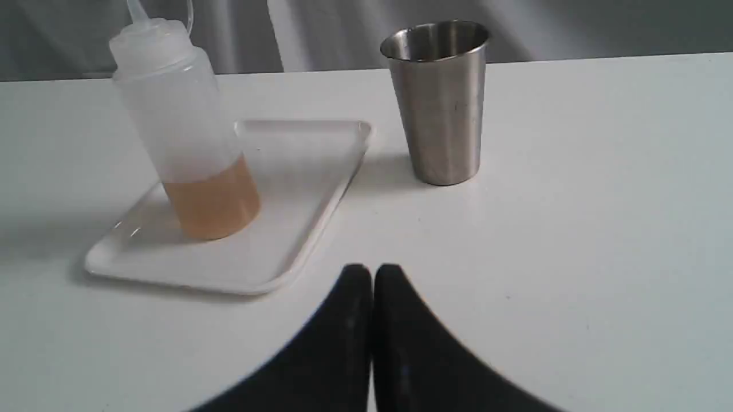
What is the depth value of the bottle in cm? Number only.
39.5
